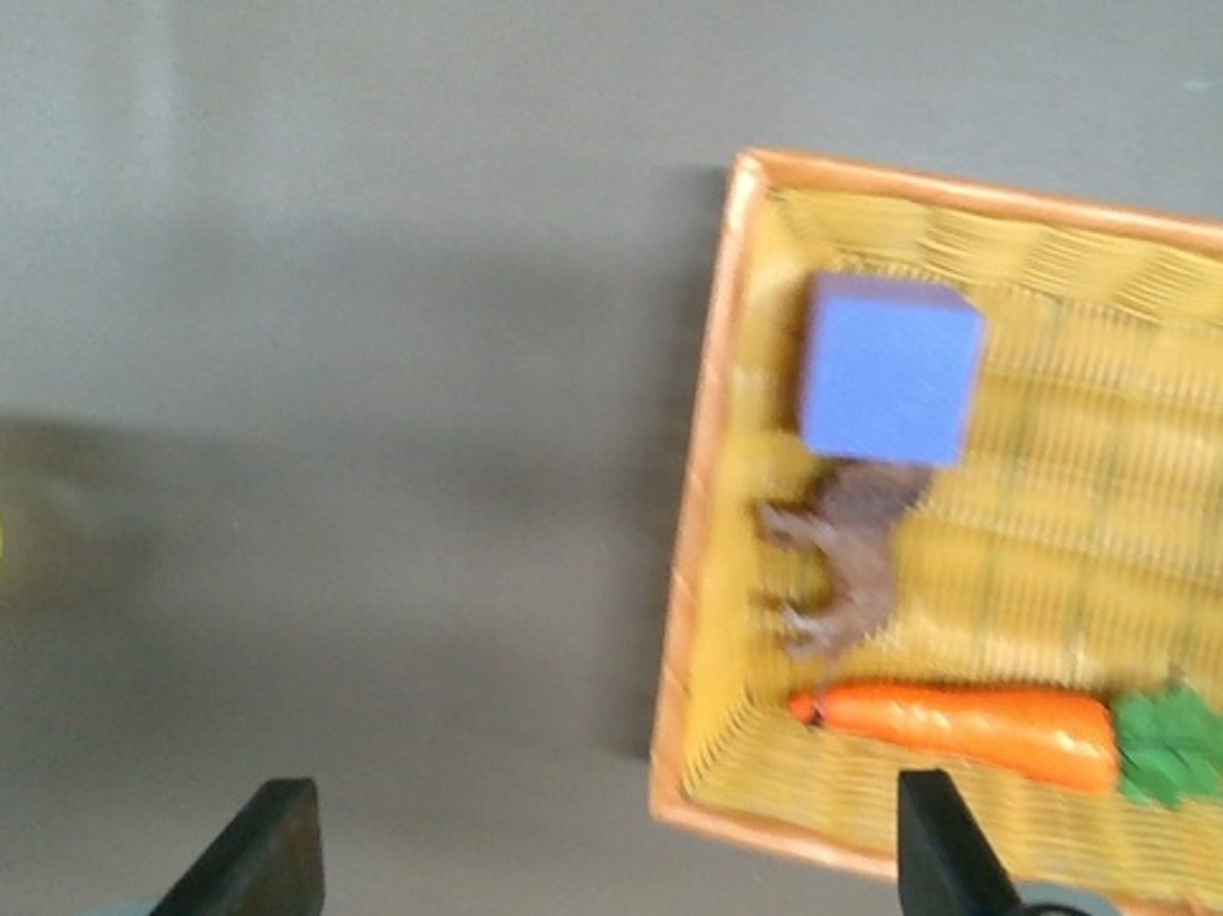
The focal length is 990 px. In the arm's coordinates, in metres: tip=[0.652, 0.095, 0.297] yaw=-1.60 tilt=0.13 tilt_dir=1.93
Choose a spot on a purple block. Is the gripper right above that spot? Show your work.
Purple block: at (894, 343)
Spot straight below the gripper: (716, 485)
Offset right in the picture ≈ 0.067 m
Offset up in the picture ≈ 0.057 m
Picture right, in the arm's axes = (cos(yaw), sin(yaw)) = (cos(-1.60), sin(-1.60)) = (-0.029, -1.000)
Picture up, in the arm's axes = (-sin(yaw), cos(yaw)) = (1.000, -0.029)
Move = offset right * picture right + offset up * picture up = 0.067 * (-0.029, -1.000) + 0.057 * (1.000, -0.029) = (0.055, -0.069) m
Goal = tip + move = (0.652, 0.095) + (0.055, -0.069) = (0.707, 0.026) m
Length of the move = sqrt(0.055^2 + (-0.069)^2) = 0.088 m
Lined up (within 0.02 m)? 0.088 >= 0.02, so no
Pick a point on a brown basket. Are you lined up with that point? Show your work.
Brown basket: at (1188, 389)
Spot straight below the gripper: (716, 485)
Offset right in the picture ≈ 0.200 m
Offset up in the picture ≈ 0.032 m
Picture right, in the arm's axes = (cos(yaw), sin(yaw)) = (cos(-1.60), sin(-1.60)) = (-0.029, -1.000)
Picture up, in the arm's axes = (-sin(yaw), cos(yaw)) = (1.000, -0.029)
Move = offset right * picture right + offset up * picture up = 0.200 * (-0.029, -1.000) + 0.032 * (1.000, -0.029) = (0.026, -0.201) m
Goal = tip + move = (0.652, 0.095) + (0.026, -0.201) = (0.678, -0.106) m
Length of the move = sqrt(0.026^2 + (-0.201)^2) = 0.203 m
Lined up (within 0.02 m)? 0.203 >= 0.02, so no
